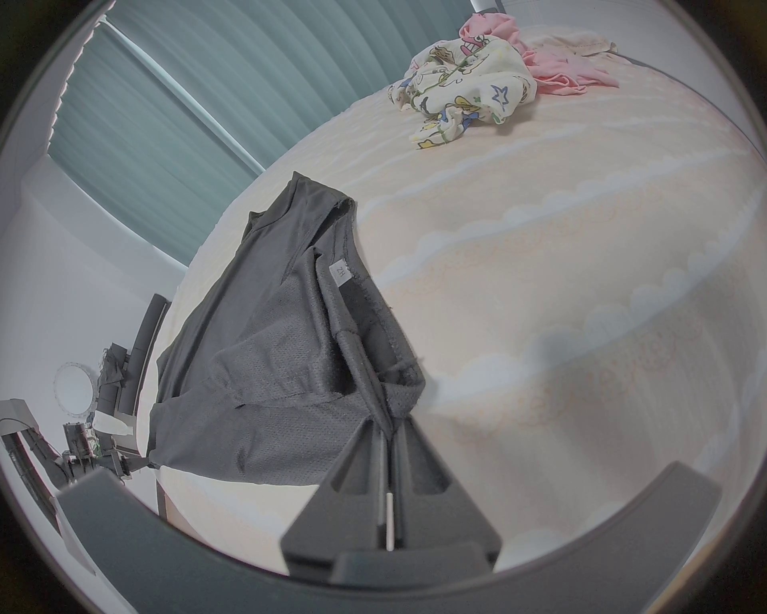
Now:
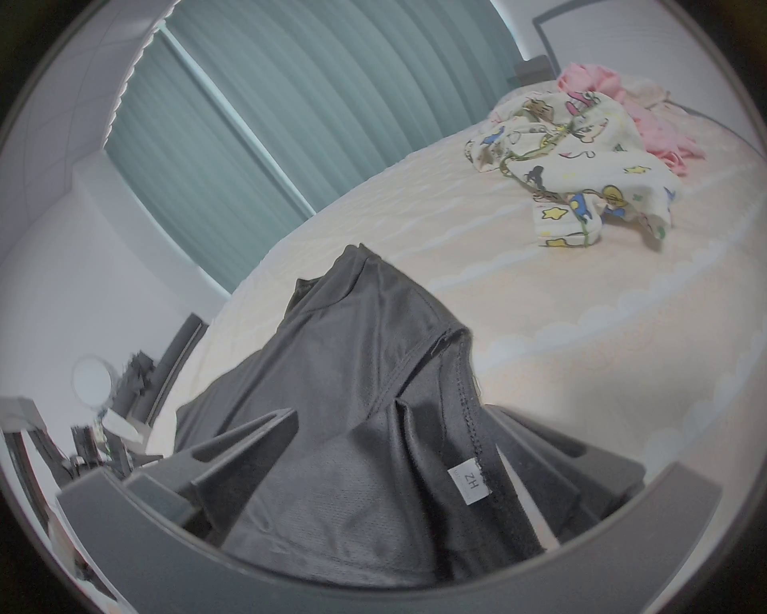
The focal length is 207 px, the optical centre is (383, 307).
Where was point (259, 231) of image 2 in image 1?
[210, 196]
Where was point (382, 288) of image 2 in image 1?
[307, 194]
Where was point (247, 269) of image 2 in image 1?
[203, 238]
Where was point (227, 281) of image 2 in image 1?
[184, 255]
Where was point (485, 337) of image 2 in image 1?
[363, 201]
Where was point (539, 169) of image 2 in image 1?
[426, 99]
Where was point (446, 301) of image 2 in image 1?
[348, 192]
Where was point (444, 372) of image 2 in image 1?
[337, 223]
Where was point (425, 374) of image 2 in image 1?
[326, 228]
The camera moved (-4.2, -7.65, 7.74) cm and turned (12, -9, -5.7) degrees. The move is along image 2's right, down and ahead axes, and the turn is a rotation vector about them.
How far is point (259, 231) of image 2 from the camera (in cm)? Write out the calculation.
In image 1: (210, 196)
Lens distortion: too large to triangulate
Depth by eye ≈ 161.7 cm
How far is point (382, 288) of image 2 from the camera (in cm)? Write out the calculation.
In image 1: (307, 194)
Lens distortion: too large to triangulate
Depth by eye ≈ 18.4 cm
